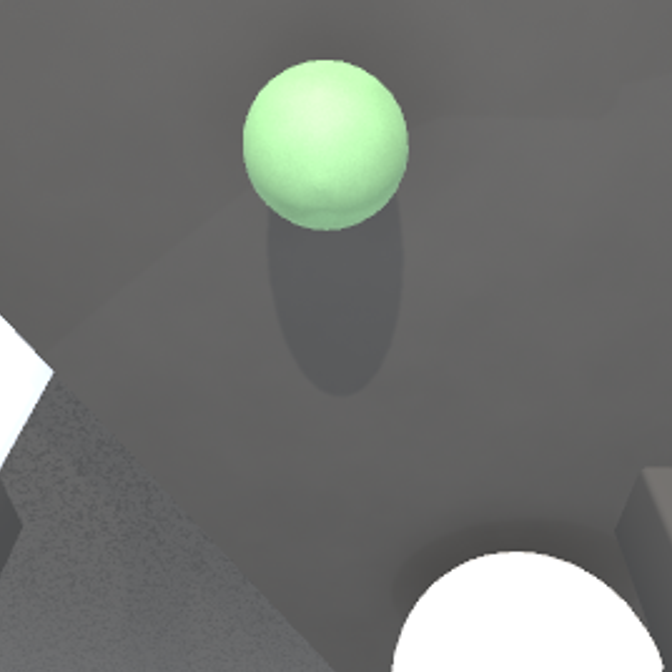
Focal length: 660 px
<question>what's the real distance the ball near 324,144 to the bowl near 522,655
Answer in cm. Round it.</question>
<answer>41</answer>
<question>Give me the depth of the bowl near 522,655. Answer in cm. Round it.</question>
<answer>47</answer>
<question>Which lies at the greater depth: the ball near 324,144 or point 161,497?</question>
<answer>point 161,497</answer>
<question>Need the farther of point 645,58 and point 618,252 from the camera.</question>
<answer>point 618,252</answer>
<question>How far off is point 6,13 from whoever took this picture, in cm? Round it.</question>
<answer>23</answer>
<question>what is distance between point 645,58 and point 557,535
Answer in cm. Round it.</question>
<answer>29</answer>
